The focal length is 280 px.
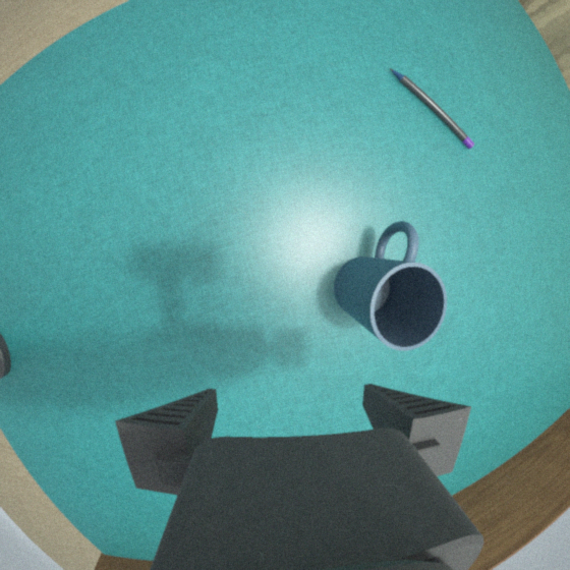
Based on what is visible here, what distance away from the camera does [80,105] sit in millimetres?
252

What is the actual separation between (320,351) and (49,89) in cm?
54.0

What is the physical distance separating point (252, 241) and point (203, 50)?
259mm

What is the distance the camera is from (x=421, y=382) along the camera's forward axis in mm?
334

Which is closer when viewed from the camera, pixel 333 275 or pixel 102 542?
pixel 333 275

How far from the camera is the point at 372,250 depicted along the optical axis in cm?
30.5

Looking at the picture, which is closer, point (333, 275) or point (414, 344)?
point (414, 344)

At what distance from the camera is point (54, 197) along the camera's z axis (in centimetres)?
26.8

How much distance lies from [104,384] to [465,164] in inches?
22.05

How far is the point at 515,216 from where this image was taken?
313mm

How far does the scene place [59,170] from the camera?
0.263 m

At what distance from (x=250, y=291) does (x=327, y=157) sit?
0.170m

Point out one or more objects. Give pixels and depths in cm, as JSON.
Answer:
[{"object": "marker", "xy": [434, 108], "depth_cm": 27.6}, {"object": "mug", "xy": [400, 296], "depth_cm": 27.9}]

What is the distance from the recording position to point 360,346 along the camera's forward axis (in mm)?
320

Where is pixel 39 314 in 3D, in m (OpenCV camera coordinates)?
(-0.340, 0.040, 0.285)

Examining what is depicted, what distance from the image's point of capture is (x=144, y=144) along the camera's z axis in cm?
27.0

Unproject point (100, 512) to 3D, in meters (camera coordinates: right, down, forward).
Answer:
(-0.361, 0.444, 0.339)
